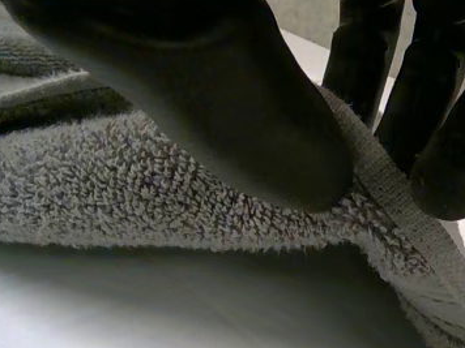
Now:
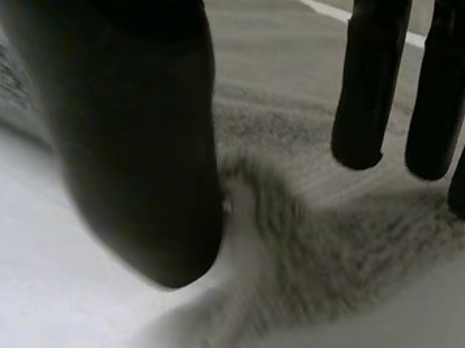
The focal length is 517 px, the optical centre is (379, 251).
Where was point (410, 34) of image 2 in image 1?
hidden
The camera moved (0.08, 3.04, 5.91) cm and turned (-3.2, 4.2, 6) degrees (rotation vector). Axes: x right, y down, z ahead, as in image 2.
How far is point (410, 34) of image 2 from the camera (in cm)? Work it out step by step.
In image 1: hidden, so can't triangulate
Depth ≈ 62.0 cm
